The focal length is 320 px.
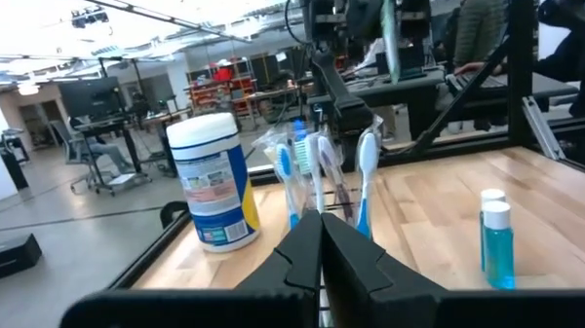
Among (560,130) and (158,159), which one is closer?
(560,130)

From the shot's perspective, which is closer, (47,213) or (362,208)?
(362,208)

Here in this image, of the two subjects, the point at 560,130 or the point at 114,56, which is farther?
the point at 114,56

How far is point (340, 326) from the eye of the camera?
0.257 ft

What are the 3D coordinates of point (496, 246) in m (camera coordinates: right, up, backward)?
(0.204, -0.083, -0.311)

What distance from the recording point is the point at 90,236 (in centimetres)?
252.6

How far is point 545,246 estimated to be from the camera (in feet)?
1.220

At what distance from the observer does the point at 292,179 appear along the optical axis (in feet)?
0.877

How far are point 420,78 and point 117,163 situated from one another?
11.942 feet

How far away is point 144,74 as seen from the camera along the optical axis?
4604mm

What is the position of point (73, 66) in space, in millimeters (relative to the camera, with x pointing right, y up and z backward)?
(-3176, 1413, -4554)

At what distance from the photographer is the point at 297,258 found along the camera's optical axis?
0.070 metres

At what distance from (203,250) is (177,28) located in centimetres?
481.2

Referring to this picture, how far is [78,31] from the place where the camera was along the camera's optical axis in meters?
4.346

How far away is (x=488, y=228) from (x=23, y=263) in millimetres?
2994

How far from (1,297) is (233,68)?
3.660 m

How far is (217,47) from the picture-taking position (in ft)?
15.408

